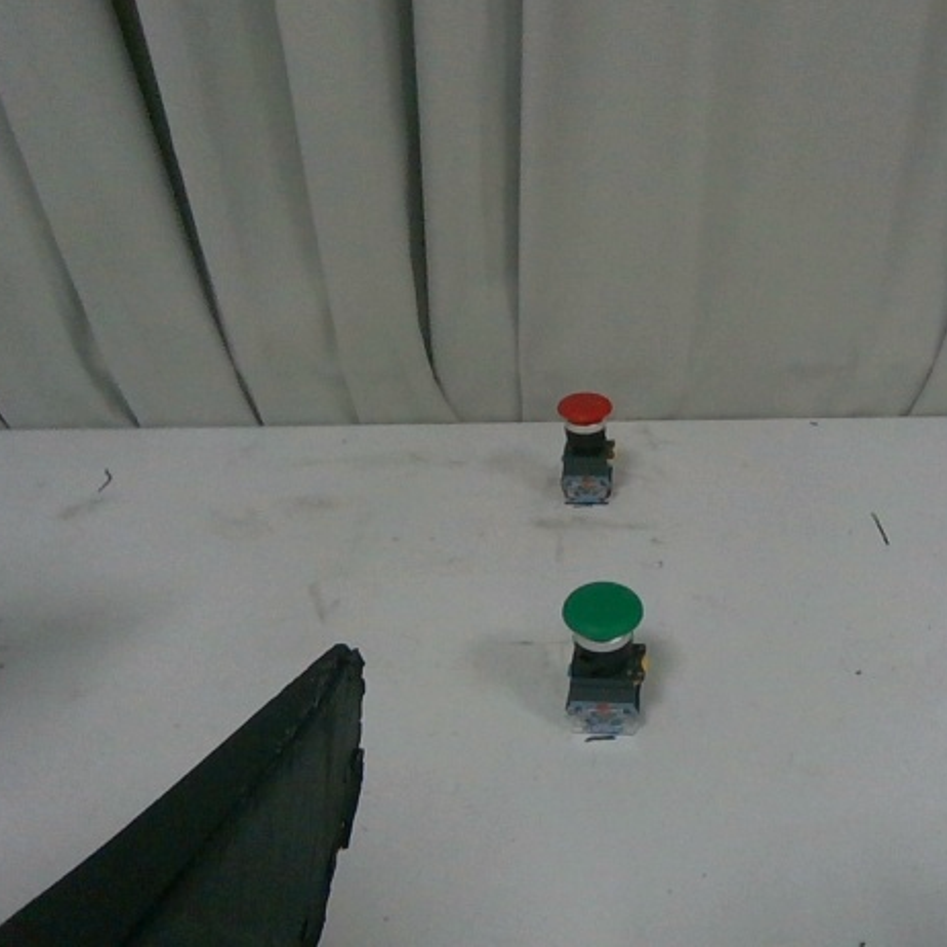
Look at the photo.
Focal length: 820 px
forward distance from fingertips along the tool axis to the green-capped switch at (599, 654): 8.4 inches
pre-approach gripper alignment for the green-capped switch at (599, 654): left 0.3 inches and down 7.9 inches
